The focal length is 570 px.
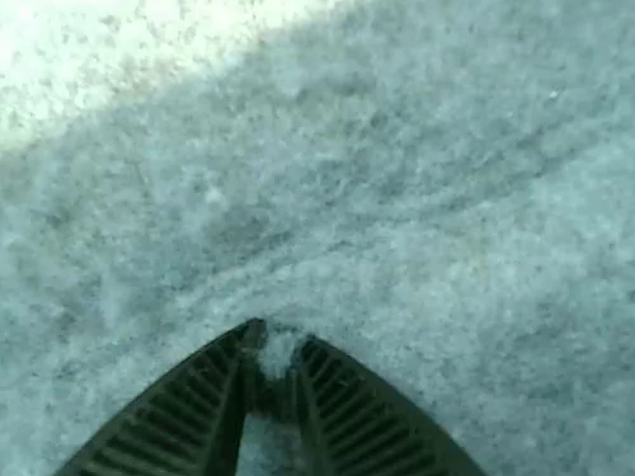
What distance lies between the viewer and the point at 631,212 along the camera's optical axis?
0.107m

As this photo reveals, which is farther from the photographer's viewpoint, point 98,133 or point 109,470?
point 98,133

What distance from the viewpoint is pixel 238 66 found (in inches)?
4.40

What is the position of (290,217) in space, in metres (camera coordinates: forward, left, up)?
(0.115, 0.005, 0.004)

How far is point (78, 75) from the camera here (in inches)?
4.56

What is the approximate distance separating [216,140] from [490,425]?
0.079m

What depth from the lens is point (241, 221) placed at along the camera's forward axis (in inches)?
4.57

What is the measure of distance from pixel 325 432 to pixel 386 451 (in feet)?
0.036

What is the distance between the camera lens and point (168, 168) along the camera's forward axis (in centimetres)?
11.6

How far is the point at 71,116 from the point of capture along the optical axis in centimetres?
11.7

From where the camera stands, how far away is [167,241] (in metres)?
0.118

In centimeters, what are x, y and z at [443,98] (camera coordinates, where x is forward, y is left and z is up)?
(10.8, -2.4, 2.7)

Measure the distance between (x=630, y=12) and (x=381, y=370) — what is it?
0.082m

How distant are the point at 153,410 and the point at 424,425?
0.044 m

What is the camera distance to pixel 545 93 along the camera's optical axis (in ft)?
0.347

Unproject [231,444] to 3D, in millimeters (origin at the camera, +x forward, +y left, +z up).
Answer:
(102, 15, -36)

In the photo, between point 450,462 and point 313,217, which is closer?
point 450,462

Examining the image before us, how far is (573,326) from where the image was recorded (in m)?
0.111

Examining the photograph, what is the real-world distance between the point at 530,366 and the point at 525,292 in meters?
0.015

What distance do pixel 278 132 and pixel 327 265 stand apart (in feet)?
0.093
